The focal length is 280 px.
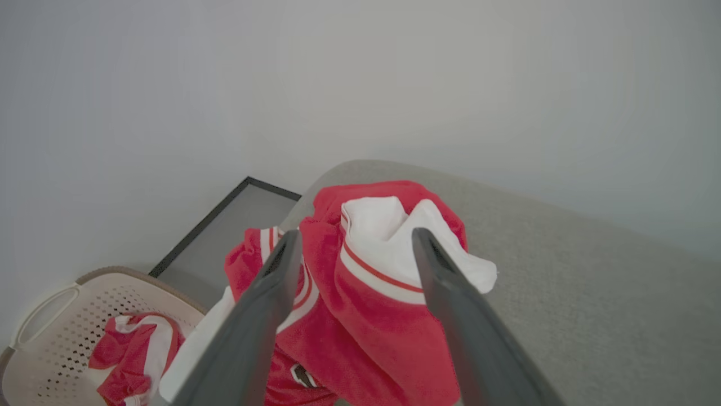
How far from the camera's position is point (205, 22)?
495mm

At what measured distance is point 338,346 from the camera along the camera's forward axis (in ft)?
0.57

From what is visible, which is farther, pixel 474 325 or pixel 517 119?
pixel 517 119

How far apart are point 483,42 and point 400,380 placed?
380mm

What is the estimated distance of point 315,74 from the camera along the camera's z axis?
1.536 ft

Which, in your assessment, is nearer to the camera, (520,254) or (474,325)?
(474,325)

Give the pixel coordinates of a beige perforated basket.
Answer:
(62, 316)

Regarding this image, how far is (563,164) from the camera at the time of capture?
40.4cm

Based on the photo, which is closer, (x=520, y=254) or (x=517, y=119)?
(x=520, y=254)

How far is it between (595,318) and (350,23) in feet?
1.47

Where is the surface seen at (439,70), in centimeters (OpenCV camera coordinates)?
(11.2, -17.5, 38.9)

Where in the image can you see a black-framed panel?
(225, 220)

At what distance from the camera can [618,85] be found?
320mm

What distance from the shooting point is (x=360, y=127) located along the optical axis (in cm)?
50.1

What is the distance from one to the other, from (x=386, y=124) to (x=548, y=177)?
0.885 feet

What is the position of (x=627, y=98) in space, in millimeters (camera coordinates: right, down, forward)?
(328, -118, 323)

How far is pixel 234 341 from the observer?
6.2 cm

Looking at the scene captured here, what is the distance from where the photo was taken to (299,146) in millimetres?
595

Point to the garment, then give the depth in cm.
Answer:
(389, 316), 17.5 cm

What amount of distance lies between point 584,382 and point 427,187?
0.24 m
